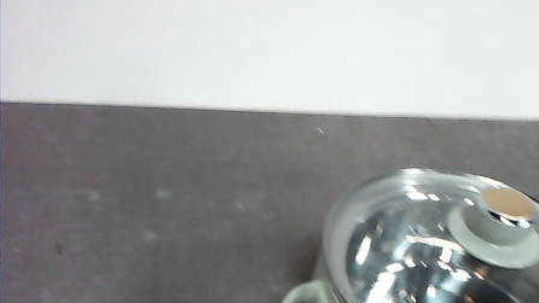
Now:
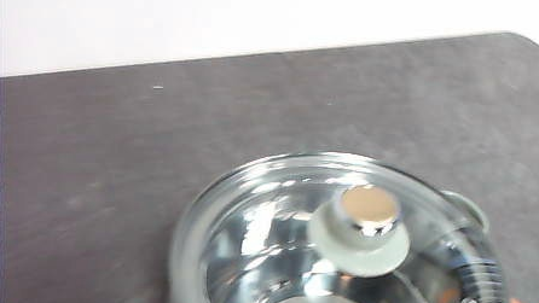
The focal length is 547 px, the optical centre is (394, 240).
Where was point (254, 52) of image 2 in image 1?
[404, 114]
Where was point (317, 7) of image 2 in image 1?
[466, 80]
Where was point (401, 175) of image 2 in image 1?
[537, 203]
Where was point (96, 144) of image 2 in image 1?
[264, 165]
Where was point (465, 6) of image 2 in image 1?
out of view
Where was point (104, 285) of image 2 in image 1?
[252, 273]
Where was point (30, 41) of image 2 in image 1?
[227, 81]
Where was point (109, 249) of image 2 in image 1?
[261, 246]
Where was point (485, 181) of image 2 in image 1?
out of view
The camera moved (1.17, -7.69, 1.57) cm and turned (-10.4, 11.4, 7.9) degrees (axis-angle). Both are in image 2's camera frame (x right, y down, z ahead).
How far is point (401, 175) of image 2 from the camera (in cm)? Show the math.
In image 1: (537, 203)
Lens distortion: small
Without the rotation = (537, 203) rotated by (10.4, -11.4, -7.9) degrees = (415, 91)
Parallax in y = 91 − 175 = -84 px
Pixels from centre = 91 − 240 = -149 px
Depth = (focal length × move down − pixels from centre × move ahead) / parallax = (547 × (-7.69) − (-149) × 1.57) / (-84) = (-4206.43 − (-233.93)) / (-84) = -3972.5 / (-84) = 47.3 cm
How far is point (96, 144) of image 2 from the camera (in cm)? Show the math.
In image 1: (264, 165)
Lens distortion: small
Without the rotation = (264, 165) rotated by (10.4, -11.4, -7.9) degrees = (115, 80)
Parallax in y = 80 − 144 = -64 px
Pixels from centre = 80 − 240 = -160 px
Depth = (focal length × move down − pixels from centre × move ahead) / parallax = (547 × (-7.69) − (-160) × 1.57) / (-64) = (-4206.43 − (-251.2)) / (-64) = -3955.23 / (-64) = 61.8 cm
